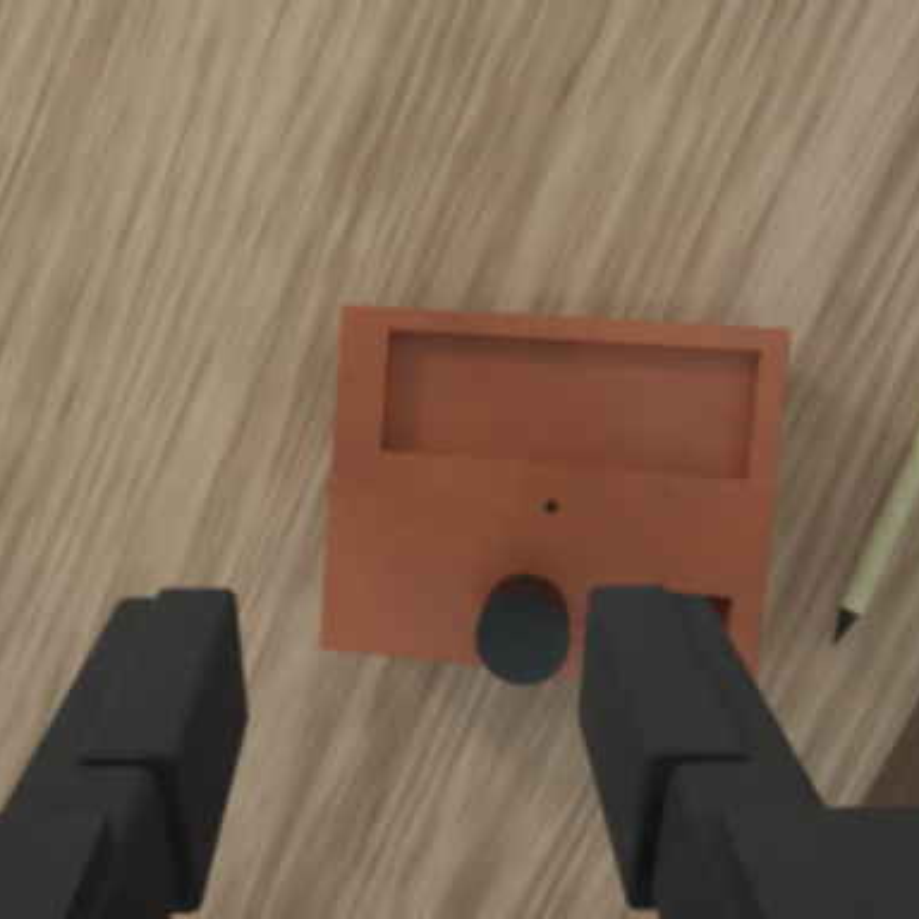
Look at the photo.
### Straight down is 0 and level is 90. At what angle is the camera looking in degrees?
7°

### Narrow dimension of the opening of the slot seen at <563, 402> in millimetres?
41 mm

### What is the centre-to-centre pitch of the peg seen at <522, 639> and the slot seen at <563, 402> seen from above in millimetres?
71 mm

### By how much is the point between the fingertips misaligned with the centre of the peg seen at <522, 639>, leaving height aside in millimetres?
36 mm

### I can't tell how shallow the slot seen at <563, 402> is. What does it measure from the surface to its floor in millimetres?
8 mm

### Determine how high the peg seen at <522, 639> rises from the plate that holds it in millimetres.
31 mm

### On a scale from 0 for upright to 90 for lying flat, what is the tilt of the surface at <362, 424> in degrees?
90°

